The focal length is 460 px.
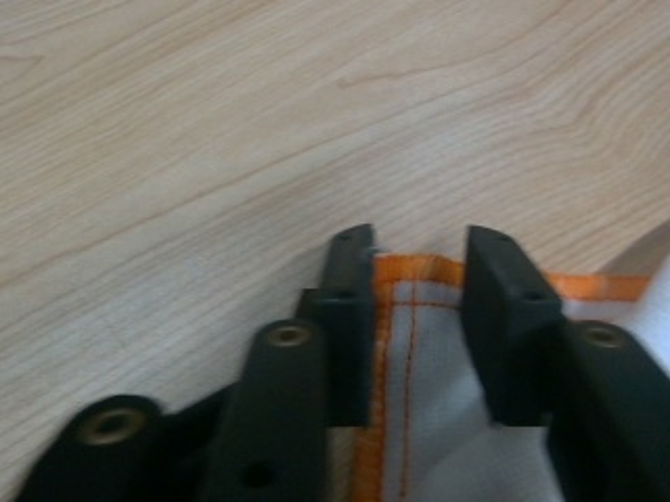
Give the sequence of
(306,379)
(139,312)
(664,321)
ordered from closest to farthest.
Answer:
(306,379) → (664,321) → (139,312)

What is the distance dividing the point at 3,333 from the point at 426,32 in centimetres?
14.0

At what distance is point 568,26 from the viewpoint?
139mm

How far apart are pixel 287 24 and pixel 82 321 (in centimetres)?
10.2

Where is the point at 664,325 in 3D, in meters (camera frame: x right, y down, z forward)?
(0.068, 0.015, 0.087)

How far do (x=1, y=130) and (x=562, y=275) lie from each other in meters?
0.154

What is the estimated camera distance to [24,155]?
5.07 inches

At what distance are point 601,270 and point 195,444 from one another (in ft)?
0.327

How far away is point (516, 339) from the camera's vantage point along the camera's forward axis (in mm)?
72

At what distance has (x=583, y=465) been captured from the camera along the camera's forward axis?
59 millimetres

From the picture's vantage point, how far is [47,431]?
104 mm

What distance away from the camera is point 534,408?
0.074m

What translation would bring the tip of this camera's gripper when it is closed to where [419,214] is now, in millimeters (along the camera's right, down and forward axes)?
(2, -17, 6)

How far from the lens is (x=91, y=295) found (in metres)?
0.114

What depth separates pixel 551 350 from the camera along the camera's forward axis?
2.77 inches

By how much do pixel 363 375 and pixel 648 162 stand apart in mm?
106

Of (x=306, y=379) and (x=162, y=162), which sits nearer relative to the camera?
(x=306, y=379)

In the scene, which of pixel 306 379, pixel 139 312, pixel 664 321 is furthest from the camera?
pixel 139 312

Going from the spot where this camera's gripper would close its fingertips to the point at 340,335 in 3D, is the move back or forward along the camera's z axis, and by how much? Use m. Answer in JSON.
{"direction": "back", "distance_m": 0.036}

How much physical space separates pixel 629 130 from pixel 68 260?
156mm

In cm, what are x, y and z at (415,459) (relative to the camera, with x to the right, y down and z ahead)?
(1.7, 4.5, 9.6)

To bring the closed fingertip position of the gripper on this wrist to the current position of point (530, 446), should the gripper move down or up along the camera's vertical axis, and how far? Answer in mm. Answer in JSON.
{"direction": "down", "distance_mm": 30}

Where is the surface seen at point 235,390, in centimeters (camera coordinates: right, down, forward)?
(-1.3, 1.8, 6.1)

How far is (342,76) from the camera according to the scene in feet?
0.442

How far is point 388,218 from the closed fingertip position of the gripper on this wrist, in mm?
18

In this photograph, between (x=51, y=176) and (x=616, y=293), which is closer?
(x=616, y=293)

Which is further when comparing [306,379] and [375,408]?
[375,408]
